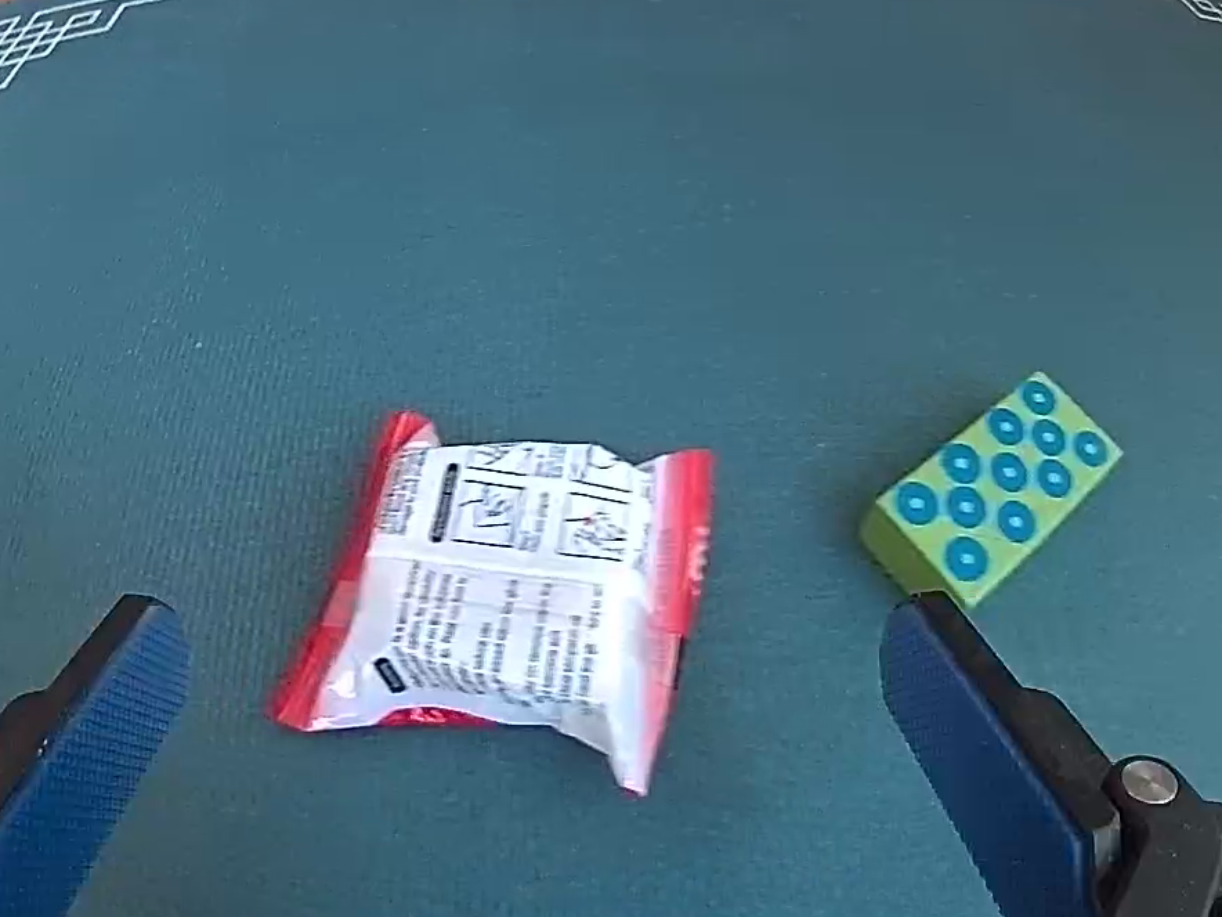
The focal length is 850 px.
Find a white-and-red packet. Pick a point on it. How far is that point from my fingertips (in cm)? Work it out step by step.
Where the fingertips would meet: pixel (538, 576), depth ≈ 13.1 cm
White-and-red packet: pixel (506, 582), depth ≈ 13.5 cm
Ahead = object depth - fingertip depth = 13.5 - 13.1 = 0.4 cm
Right of the fingertips ≈ -0.5 cm
Down from the fingertips ≈ 0.2 cm
Total distance = sqrt(ahead^2 + right^2 + down^2) = sqrt(0.4^2 + (-0.5)^2 + 0.2^2) = 0.7 cm
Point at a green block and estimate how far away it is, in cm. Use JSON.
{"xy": [990, 495], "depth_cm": 15.4}
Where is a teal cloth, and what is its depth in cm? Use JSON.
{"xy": [776, 197], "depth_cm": 23.4}
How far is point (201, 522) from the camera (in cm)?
17.3
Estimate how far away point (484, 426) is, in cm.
18.7
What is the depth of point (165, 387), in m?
0.20
